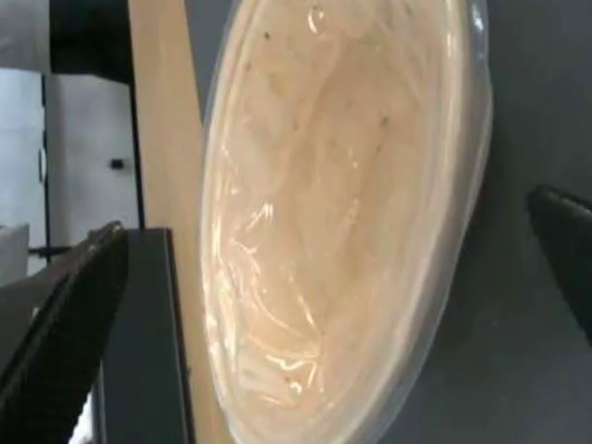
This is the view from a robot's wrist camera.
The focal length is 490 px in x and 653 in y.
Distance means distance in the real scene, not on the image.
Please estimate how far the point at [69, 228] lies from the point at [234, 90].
99 inches
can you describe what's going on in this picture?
a shallow oval container with something pale and creamy inside, under shiny clear film, sits on a dark surface between two dark gripper fingers. a strip of light wood runs along the surface's edge, and there are white cabinet-like panels in the background.
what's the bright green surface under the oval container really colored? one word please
gray
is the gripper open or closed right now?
the gripper is open, with its dark fingers far apart.
